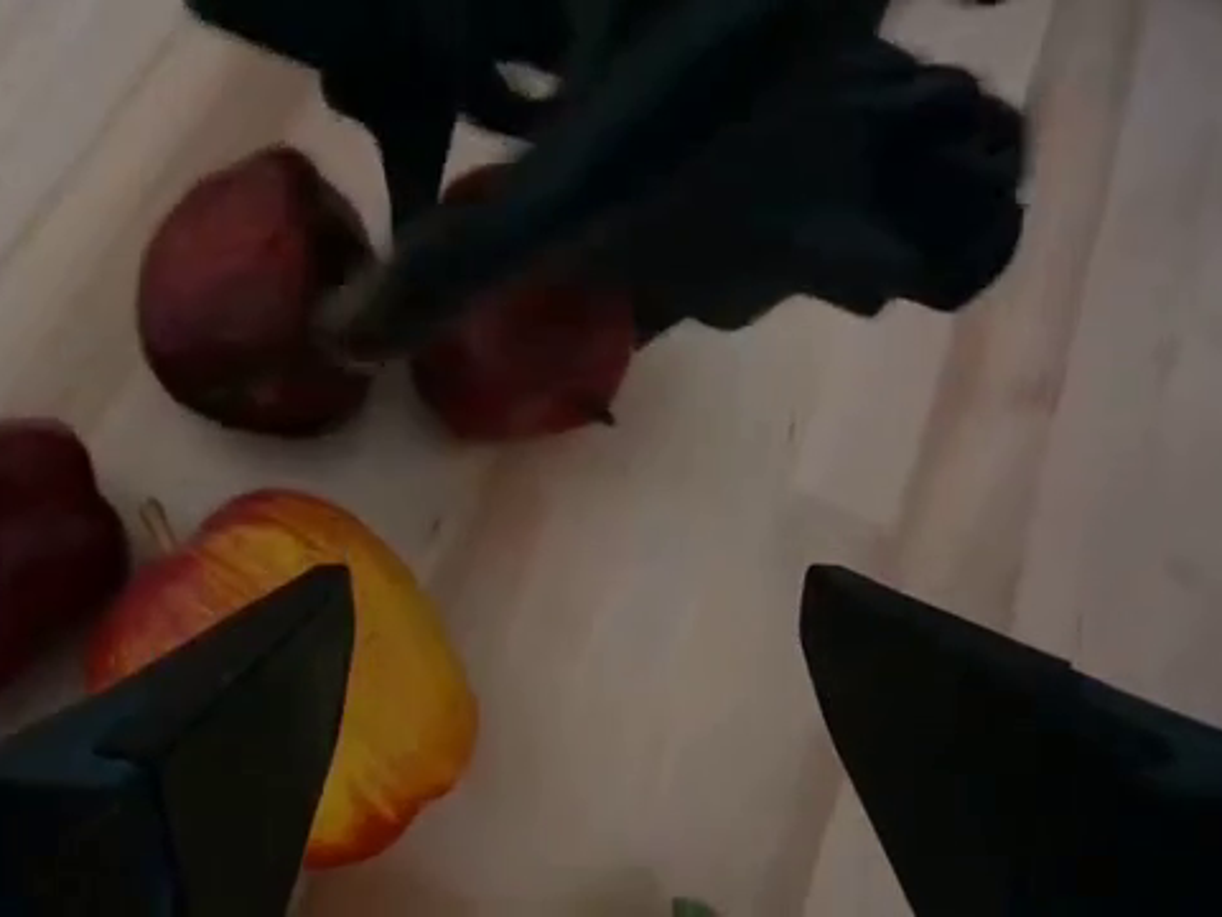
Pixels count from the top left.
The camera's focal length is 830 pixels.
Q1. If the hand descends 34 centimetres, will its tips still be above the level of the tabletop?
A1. no

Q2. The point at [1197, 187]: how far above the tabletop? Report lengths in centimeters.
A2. roughly 0.0 centimetres

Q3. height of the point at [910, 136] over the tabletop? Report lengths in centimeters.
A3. roughly 14.9 centimetres

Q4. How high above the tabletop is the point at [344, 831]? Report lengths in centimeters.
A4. roughly 6.2 centimetres

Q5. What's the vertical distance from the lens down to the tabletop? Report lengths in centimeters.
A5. roughly 24.8 centimetres

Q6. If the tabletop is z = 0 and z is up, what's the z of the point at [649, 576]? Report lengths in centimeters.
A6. roughly 0.0 centimetres

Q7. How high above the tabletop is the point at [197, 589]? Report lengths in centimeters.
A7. roughly 6.7 centimetres

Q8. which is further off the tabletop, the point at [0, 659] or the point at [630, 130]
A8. the point at [630, 130]

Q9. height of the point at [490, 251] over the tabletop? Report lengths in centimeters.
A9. roughly 13.8 centimetres

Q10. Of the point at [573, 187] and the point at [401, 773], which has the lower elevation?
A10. the point at [401, 773]

